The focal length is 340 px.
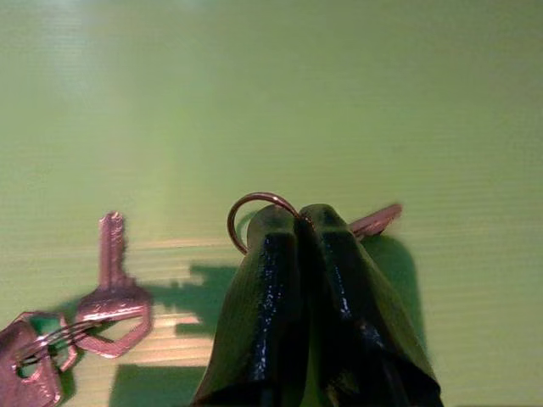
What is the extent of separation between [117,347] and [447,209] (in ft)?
0.369

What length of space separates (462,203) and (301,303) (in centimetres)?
8.7

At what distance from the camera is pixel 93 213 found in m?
0.110

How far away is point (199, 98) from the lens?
0.420 ft

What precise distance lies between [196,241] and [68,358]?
0.153 feet

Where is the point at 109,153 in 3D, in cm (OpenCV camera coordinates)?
(-5.5, -1.6, 11.6)

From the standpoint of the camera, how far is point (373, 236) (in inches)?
4.53

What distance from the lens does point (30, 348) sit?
9.3cm

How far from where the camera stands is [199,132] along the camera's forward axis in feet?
0.397

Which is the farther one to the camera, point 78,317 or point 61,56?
point 61,56

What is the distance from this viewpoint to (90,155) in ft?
0.378

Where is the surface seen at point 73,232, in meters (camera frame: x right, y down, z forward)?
(-0.063, 0.010, 0.108)

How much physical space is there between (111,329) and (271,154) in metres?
0.072

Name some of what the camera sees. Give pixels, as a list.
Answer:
- thin metal ring [255,213]

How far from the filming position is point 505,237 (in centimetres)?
11.7

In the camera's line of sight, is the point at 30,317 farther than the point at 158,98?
No

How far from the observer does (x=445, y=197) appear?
12.2 centimetres

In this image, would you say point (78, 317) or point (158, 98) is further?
point (158, 98)
